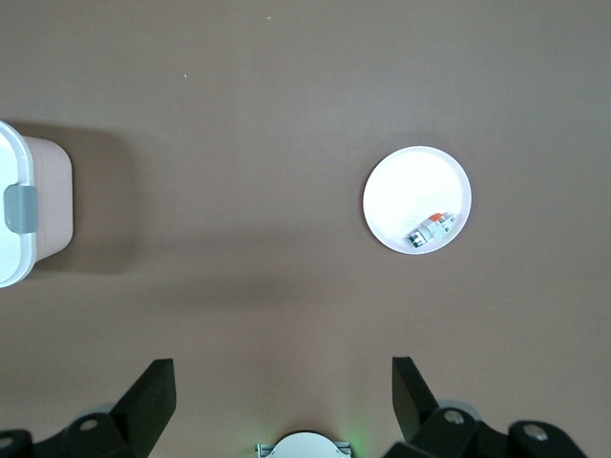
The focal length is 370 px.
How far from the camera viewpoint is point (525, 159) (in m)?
0.632

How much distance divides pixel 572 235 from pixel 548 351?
0.224 m

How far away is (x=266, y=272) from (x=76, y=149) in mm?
395

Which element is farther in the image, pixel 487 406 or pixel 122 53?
pixel 487 406

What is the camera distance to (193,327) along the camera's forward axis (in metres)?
0.690

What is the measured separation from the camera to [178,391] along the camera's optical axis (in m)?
0.712

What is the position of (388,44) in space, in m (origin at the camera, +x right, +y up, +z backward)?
(0.132, 0.307, -0.604)

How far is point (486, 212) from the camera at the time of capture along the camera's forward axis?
648 millimetres

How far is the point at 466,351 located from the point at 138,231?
0.644 m

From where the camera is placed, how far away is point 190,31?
605 millimetres

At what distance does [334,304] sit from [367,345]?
0.102 m

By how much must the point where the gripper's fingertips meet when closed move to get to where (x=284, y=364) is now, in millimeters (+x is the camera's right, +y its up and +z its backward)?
(-32, -194, -536)

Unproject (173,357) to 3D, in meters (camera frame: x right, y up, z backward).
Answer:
(-0.256, -0.242, -0.700)

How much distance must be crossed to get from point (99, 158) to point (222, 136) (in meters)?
0.221

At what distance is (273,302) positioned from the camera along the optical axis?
680 mm

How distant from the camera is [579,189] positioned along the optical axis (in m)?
0.640

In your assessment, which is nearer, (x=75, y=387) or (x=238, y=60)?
(x=238, y=60)

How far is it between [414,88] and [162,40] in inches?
16.79

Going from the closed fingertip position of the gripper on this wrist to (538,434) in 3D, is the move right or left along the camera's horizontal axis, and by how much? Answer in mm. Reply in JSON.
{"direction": "right", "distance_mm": 70}

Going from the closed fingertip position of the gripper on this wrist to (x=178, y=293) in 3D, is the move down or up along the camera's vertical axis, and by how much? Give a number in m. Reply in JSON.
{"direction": "down", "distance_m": 0.056}

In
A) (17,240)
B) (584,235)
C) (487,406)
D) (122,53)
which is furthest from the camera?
(487,406)

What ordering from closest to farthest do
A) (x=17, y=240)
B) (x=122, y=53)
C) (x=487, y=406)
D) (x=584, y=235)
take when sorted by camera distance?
(x=17, y=240), (x=122, y=53), (x=584, y=235), (x=487, y=406)

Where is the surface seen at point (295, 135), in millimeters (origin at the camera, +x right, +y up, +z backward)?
(-21, 163, -630)

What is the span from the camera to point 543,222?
2.133 ft

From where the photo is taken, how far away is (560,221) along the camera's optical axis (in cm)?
65.0

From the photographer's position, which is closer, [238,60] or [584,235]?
[238,60]

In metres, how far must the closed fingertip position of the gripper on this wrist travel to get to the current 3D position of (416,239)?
0.507
